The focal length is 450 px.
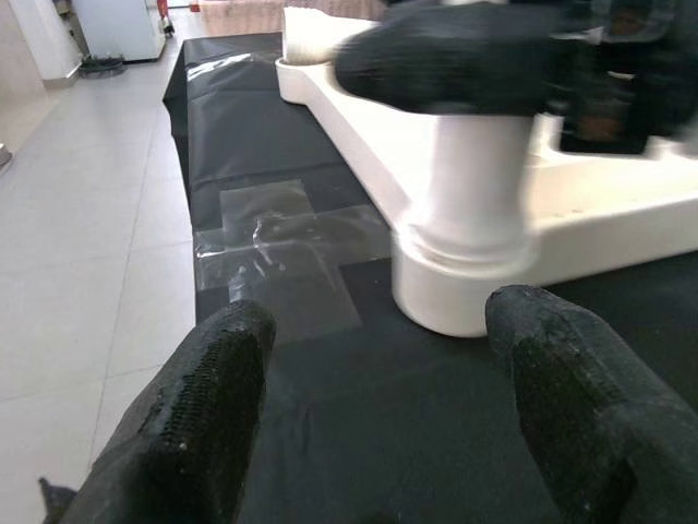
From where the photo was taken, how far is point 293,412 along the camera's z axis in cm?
17.9

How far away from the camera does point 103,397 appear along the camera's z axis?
2.984ft

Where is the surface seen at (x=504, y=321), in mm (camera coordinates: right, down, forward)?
(33, 13, 91)

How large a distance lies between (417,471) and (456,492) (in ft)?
0.05

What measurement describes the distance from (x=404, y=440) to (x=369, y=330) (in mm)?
59

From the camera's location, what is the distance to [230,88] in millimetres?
521

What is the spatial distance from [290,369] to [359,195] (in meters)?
0.16

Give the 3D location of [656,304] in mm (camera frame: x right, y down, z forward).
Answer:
(158, 22, 221)

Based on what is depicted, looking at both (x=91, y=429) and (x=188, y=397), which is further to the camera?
(x=91, y=429)

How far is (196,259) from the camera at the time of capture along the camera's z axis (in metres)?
0.27

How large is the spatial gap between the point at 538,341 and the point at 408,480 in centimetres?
10.4

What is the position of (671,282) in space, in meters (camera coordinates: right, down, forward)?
(0.175, 0.011, 0.233)

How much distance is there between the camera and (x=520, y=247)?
7.50 inches

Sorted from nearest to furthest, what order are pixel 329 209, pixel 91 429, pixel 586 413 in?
pixel 586 413, pixel 329 209, pixel 91 429

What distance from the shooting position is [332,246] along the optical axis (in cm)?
27.1

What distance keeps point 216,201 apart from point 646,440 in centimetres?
30.3

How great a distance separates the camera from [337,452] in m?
0.17

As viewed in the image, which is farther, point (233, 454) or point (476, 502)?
point (476, 502)

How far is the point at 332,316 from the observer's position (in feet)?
0.73

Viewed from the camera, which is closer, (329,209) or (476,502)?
(476,502)

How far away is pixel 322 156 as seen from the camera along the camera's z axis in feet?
1.22

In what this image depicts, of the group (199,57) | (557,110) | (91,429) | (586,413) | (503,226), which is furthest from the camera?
(91,429)

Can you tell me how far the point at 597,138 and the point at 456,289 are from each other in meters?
0.09
